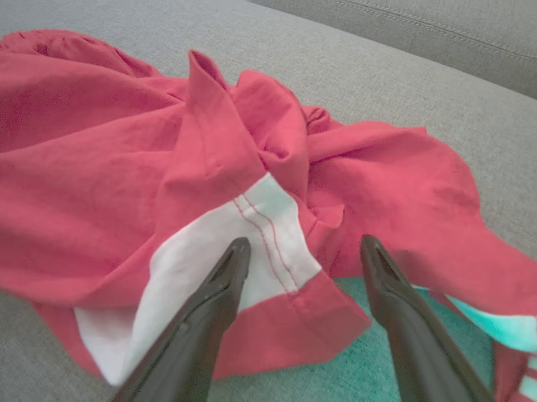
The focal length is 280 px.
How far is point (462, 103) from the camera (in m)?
0.210
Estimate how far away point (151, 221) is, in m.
0.113
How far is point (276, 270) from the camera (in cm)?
9.9
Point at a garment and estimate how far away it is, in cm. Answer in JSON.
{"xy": [119, 165], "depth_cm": 11.2}
